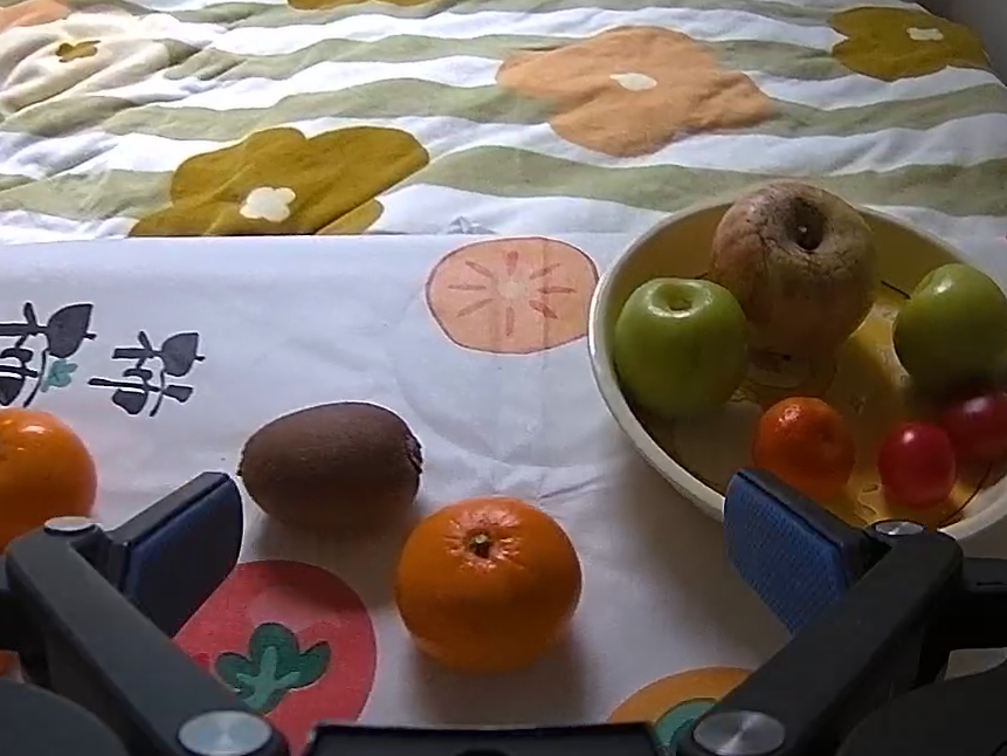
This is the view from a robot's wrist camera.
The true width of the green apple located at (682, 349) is 5.1 cm.
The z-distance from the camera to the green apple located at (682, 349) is 31.5 cm.
